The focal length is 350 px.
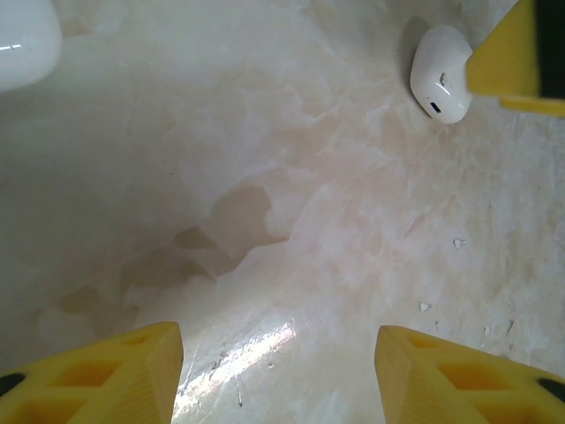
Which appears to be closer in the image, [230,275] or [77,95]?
[77,95]

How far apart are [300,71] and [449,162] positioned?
123 millimetres

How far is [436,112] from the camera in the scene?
7.54 inches

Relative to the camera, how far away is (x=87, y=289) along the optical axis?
3.85 inches

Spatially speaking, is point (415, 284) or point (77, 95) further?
point (415, 284)

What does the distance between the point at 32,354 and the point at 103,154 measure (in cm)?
5.7

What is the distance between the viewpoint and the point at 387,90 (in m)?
0.180

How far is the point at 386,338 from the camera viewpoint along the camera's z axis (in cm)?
8.4

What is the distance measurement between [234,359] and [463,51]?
0.619ft

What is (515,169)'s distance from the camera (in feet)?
0.899

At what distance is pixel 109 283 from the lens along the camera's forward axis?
101 millimetres

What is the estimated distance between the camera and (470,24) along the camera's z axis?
23.7 cm

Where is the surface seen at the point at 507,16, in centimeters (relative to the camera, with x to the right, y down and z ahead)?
(8.3, -7.2, 12.4)

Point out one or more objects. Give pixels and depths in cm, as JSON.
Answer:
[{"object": "case", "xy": [440, 75], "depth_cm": 17.6}, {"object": "white blob", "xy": [22, 40], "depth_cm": 7.7}]

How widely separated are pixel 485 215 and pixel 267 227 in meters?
0.185

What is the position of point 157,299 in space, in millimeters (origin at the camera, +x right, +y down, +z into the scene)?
(-37, 26, 109)

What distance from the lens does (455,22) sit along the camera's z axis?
225mm
